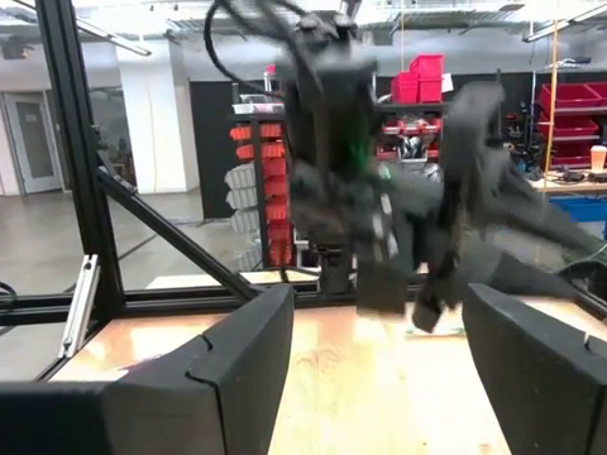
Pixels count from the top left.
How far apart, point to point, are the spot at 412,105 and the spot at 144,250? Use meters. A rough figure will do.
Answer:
2.69
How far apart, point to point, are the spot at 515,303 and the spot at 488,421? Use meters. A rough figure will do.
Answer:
0.36
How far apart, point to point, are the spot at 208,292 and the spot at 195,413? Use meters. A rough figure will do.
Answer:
0.66
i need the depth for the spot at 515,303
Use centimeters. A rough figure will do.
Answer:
9
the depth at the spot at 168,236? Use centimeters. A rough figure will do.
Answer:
64
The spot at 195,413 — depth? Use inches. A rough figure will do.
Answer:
2
